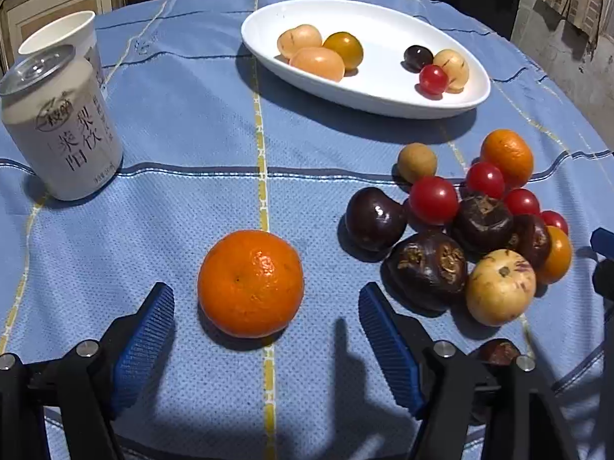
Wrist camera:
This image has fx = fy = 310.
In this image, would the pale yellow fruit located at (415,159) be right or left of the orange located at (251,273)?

Right

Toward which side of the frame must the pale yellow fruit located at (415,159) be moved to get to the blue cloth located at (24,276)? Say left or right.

Left

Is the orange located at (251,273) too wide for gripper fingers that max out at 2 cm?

Yes

